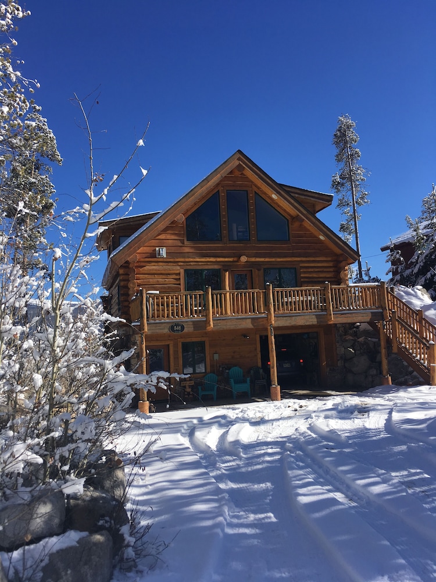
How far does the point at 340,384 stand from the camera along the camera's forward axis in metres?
16.0

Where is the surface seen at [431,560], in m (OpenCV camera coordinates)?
(1.93, 2.44, 3.78)

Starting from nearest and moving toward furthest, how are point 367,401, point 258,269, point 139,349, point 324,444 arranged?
point 324,444, point 367,401, point 139,349, point 258,269

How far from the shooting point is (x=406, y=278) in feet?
83.1

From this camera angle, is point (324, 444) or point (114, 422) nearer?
point (114, 422)

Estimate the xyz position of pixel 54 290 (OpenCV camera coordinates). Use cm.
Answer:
(-170, 0, 433)

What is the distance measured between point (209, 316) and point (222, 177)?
5876 mm

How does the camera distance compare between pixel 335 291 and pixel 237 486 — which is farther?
pixel 335 291

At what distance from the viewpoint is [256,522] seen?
4.82 metres

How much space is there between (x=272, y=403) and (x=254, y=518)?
7437mm

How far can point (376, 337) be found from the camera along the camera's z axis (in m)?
16.2

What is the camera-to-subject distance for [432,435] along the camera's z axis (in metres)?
6.57

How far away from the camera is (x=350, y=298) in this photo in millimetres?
14188

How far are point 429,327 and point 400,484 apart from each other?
9443mm

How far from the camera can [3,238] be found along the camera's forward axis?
15.0 feet

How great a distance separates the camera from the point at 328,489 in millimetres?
5320

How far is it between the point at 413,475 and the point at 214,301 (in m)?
8.51

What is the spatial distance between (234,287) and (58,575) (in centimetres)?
1276

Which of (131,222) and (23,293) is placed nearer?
(23,293)

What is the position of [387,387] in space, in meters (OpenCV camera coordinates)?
(5.33, 3.03, 13.14)

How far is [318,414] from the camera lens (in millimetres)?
9539

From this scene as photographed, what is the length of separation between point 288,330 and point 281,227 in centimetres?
406

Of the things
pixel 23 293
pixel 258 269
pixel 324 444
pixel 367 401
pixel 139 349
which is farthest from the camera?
pixel 258 269
